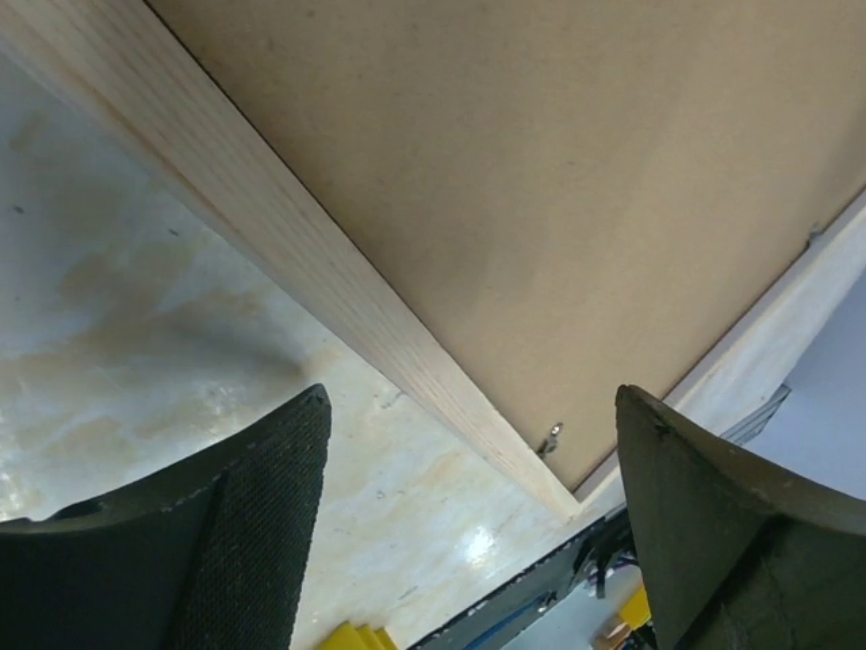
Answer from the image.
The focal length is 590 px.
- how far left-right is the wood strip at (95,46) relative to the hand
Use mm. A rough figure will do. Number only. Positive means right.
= -52
